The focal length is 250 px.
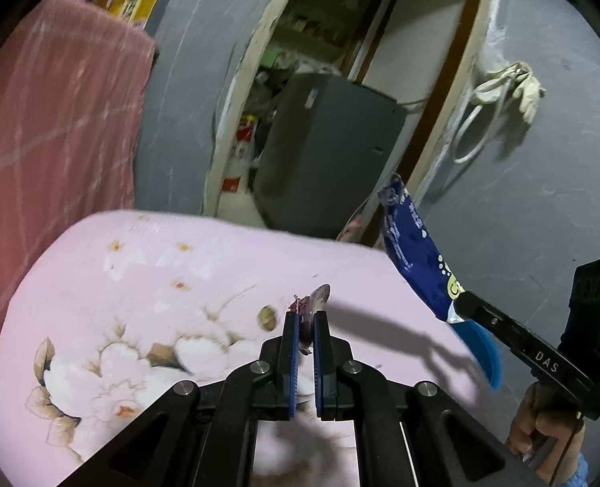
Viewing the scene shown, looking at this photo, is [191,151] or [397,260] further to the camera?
[191,151]

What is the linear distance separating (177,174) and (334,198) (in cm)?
82.6

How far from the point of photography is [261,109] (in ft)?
4.673

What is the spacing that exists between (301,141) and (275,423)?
3.526 feet

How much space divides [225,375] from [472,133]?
3.468 feet

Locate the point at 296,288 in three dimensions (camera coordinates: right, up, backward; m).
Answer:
(-0.003, -0.044, -0.239)

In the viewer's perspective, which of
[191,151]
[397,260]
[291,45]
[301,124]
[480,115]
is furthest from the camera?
[291,45]

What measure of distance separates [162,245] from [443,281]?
0.814 feet

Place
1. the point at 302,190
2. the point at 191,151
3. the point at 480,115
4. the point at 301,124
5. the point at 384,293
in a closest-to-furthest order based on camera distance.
the point at 384,293 < the point at 191,151 < the point at 480,115 < the point at 301,124 < the point at 302,190

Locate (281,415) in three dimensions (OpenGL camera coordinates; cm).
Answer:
(-0.6, -5.1, -6.0)

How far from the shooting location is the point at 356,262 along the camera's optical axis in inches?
12.43

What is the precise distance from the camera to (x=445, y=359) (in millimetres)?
204

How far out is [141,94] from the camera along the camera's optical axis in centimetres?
35.3

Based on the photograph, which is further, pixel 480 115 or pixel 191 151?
pixel 480 115

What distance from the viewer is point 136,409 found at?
8.8cm

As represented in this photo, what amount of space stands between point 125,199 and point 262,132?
123.0cm

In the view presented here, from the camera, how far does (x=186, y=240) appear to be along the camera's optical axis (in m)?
0.228

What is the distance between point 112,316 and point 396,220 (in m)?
0.204

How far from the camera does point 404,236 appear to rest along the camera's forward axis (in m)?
0.153

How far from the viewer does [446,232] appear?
0.856 m

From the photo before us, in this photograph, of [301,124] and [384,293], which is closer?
[384,293]

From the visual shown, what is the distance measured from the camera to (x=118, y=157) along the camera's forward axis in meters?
0.346

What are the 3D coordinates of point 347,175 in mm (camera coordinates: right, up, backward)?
(235, 340, -1175)
